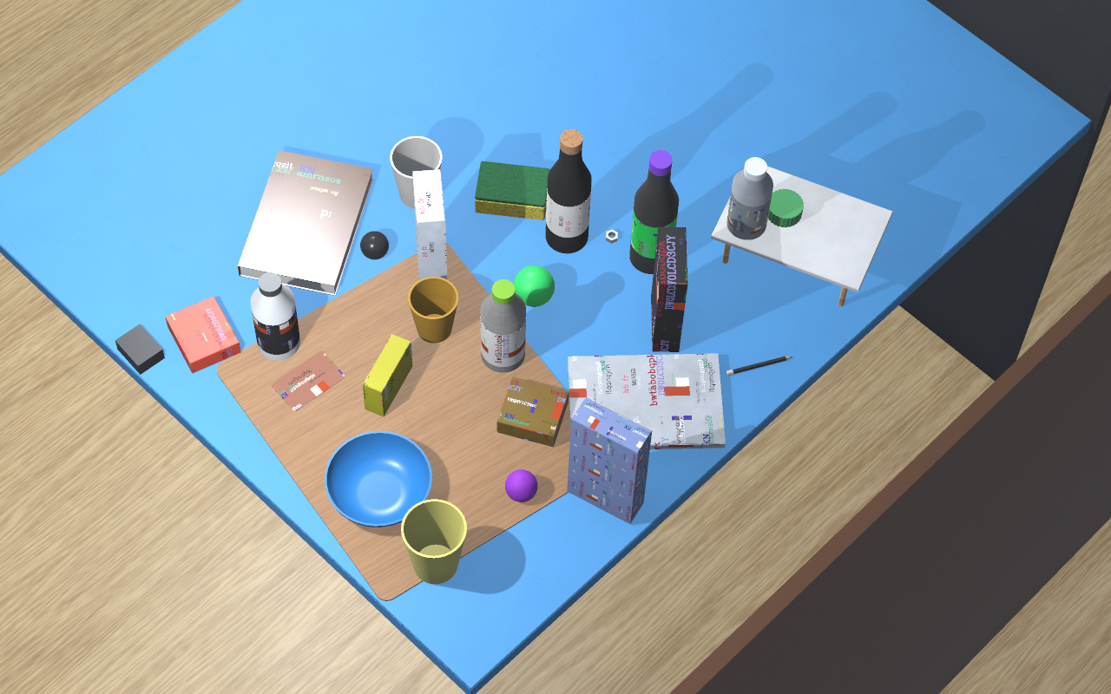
<question>Can you tell how far the ball at pixel column 535, row 285 is from the camera?</question>
<answer>The camera is separated from the ball at pixel column 535, row 285 by 3.21 m.</answer>
<question>Distance of the bowl at pixel column 378, row 478 from the lens?</question>
<answer>From the lens, the bowl at pixel column 378, row 478 is about 3.10 m away.</answer>
<question>What's the depth to the box at pixel column 387, row 375?</question>
<answer>The estimated depth of the box at pixel column 387, row 375 from the camera is 3.11 m.</answer>
<question>Which one is more in the foreground, point column 640, row 407 or point column 620, row 566?</question>
<answer>Between point column 640, row 407 and point column 620, row 566, the one more in the foreground is point column 640, row 407.</answer>
<question>Which is closest to the camera between point column 439, row 278 and point column 301, row 551?</question>
<answer>Looking at point column 439, row 278 and point column 301, row 551, what sits nearer the lens is point column 439, row 278.</answer>
<question>Point column 686, row 482 is how far from the camera?</question>
<answer>The image puts point column 686, row 482 at a depth of 3.12 m.</answer>
<question>Give me the depth of point column 615, row 470.</question>
<answer>The estimated depth of point column 615, row 470 from the camera is 2.98 m.</answer>
